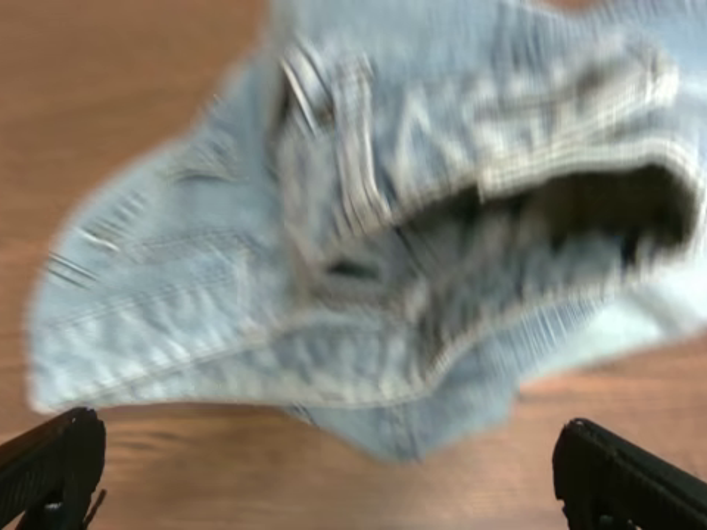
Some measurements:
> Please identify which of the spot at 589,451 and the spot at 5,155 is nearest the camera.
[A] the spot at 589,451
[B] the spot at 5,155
[A]
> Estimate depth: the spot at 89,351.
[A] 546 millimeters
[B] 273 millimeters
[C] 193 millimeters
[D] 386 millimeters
[B]
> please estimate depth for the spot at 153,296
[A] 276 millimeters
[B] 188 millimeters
[A]
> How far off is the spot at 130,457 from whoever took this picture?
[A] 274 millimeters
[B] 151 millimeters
[A]
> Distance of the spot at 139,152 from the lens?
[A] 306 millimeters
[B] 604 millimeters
[A]
